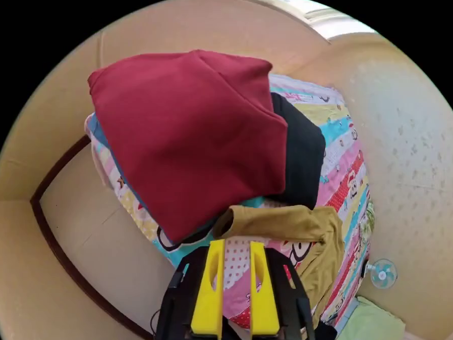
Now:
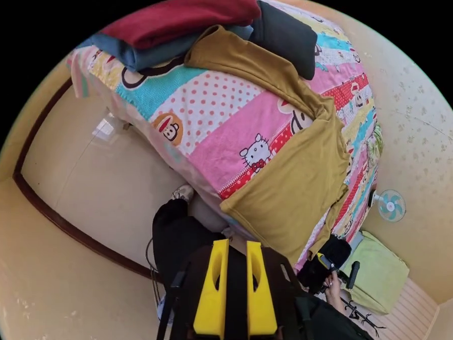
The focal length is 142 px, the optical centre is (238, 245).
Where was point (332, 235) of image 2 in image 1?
[320, 322]
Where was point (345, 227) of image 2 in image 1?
[337, 306]
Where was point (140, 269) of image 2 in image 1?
[144, 334]
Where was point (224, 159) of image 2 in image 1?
[229, 306]
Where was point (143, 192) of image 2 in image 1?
[154, 271]
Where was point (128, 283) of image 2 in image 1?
out of view
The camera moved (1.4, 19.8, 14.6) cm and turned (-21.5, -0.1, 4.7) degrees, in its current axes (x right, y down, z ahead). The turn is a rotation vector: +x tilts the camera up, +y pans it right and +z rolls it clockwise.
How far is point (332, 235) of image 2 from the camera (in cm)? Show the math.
Match in image 1: (320, 322)
Lens distortion: too large to triangulate
Estimated depth: about 69.1 cm
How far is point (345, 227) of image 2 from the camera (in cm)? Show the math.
Match in image 1: (337, 306)
Lens distortion: too large to triangulate
Estimated depth: about 93.2 cm
